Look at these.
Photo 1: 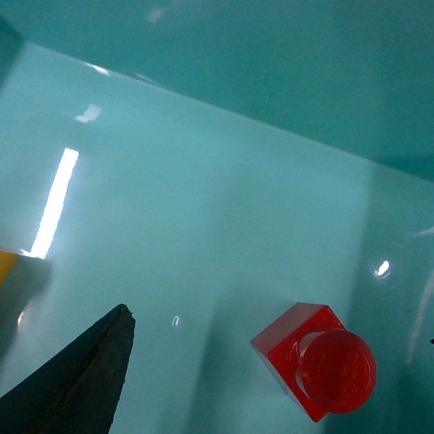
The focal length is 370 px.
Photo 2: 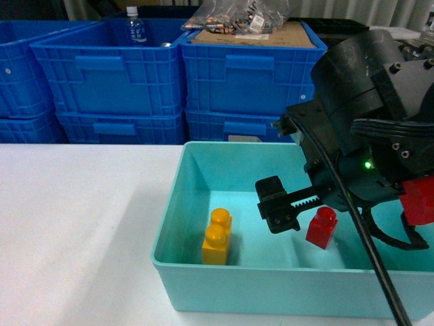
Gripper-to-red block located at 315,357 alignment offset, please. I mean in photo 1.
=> right: 0.5 inches, down: 1.0 inches
